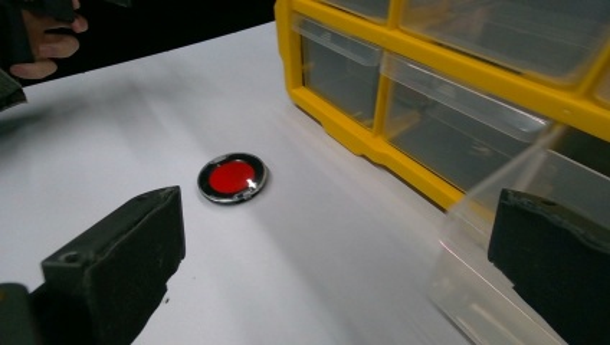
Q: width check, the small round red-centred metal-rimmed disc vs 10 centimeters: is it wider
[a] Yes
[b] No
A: [b]
